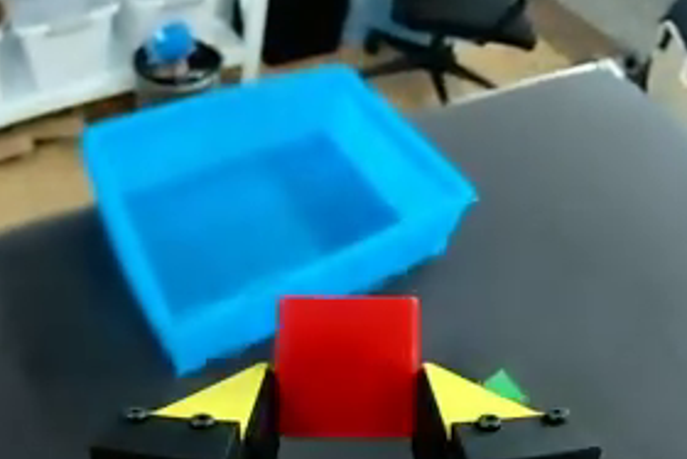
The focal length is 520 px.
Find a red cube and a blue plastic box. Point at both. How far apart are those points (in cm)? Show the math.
Red cube: at (349, 362), depth ≈ 11.3 cm
Blue plastic box: at (234, 312), depth ≈ 26.5 cm
Offset in the image plane ≈ 6.8 cm
Depth offset = 26.5 - 11.3 = 15.2 cm
Straight-line distance = √(offset in the image plane² + depth offset²) = √(6.8² + 15.2²) = 16.7 cm
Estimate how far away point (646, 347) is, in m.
0.37
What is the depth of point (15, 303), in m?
0.29
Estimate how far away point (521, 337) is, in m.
0.36
